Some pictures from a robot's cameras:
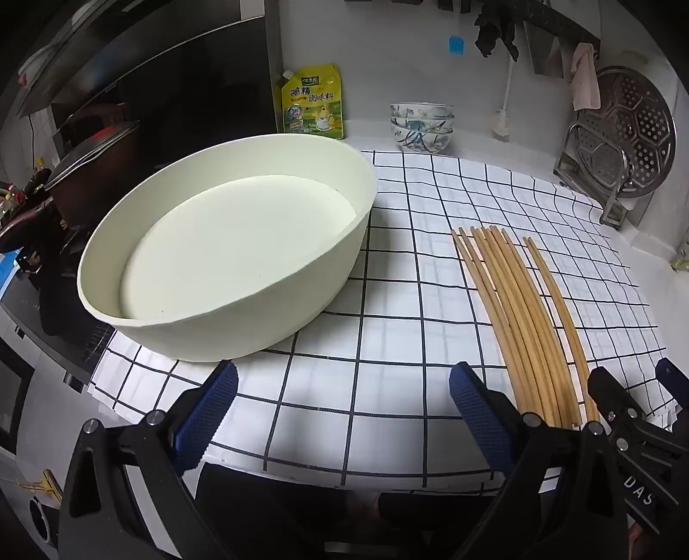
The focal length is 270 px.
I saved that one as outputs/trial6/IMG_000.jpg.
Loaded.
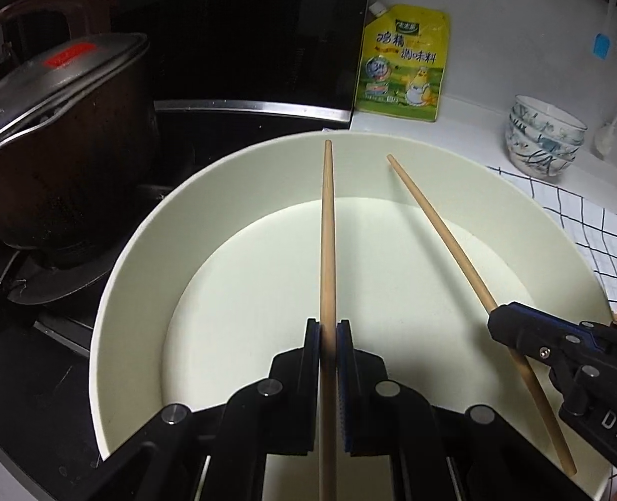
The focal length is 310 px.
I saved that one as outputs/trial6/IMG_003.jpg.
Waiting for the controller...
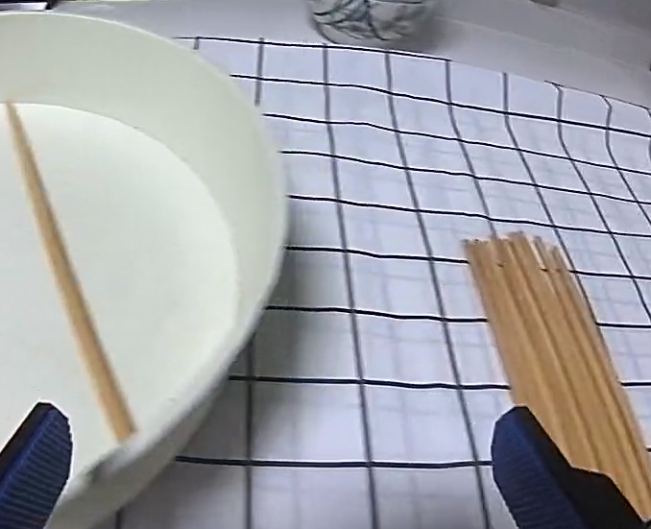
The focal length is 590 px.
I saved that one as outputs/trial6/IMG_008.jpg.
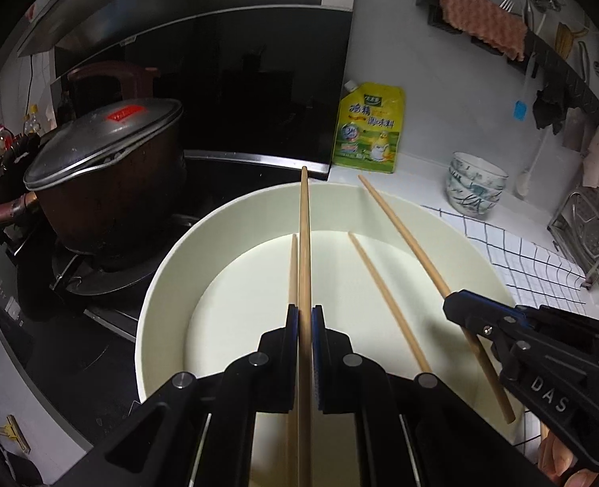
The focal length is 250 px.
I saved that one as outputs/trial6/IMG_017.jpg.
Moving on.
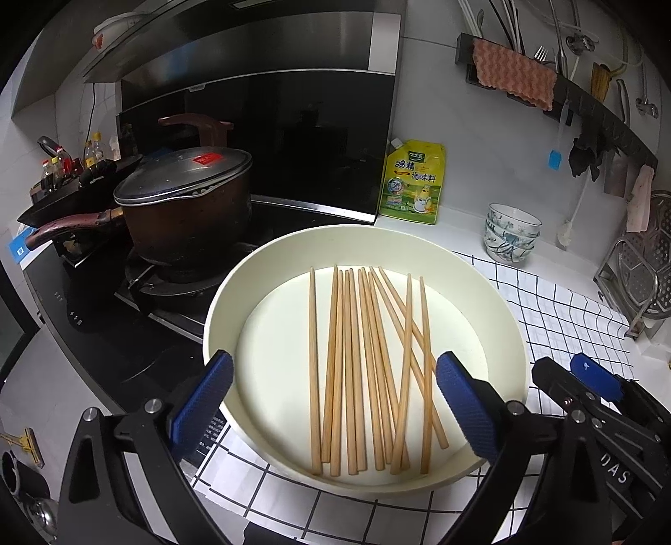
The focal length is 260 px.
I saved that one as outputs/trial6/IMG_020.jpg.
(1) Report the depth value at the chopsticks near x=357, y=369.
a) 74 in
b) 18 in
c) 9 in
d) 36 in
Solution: c
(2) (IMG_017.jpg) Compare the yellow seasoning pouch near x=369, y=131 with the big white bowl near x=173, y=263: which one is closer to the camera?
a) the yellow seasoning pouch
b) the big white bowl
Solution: b
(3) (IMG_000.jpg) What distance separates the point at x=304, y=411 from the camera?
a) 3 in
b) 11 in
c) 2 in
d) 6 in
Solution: d
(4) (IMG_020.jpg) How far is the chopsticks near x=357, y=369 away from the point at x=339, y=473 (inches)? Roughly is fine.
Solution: 4 in.
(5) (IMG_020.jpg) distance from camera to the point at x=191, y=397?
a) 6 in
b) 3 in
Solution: b
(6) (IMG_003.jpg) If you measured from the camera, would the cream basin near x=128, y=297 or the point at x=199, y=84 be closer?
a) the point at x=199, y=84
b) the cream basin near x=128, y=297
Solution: b
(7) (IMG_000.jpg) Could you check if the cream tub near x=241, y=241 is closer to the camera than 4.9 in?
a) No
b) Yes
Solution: a
